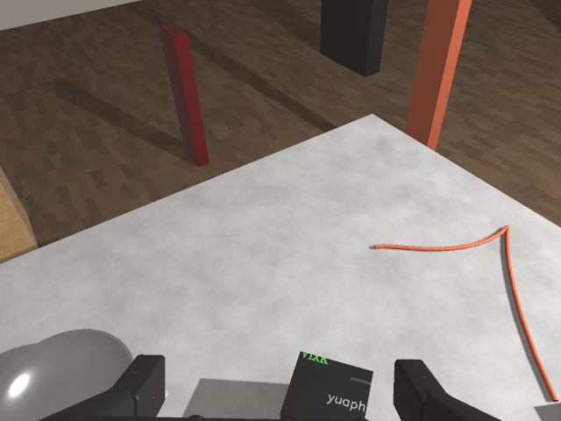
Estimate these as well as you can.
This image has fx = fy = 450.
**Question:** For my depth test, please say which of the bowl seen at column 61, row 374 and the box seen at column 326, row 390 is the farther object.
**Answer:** the bowl

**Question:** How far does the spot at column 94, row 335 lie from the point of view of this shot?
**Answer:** 48.5 cm

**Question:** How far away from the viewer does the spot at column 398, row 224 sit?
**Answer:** 64.3 cm

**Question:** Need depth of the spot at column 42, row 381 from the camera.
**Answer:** 47.2 cm

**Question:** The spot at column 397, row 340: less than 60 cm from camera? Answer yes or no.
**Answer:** yes

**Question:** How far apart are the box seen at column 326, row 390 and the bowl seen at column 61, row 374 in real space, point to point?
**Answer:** 29.0 cm

